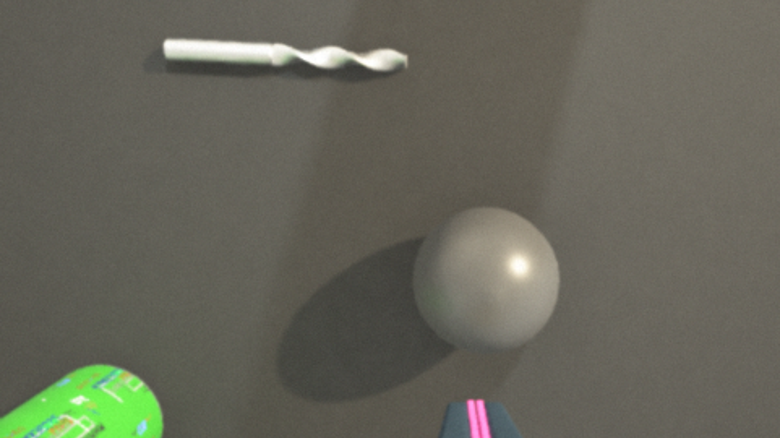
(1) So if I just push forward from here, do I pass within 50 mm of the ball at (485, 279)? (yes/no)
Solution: Yes.
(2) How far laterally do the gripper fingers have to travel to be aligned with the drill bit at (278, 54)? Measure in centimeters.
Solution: Left: 7.4 cm.
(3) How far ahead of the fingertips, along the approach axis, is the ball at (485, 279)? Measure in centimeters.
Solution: Roughly 7.1 cm.
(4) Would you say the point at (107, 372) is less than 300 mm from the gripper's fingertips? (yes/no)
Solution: Yes.
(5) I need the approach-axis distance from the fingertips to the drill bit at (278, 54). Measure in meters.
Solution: Roughly 0.120 m.
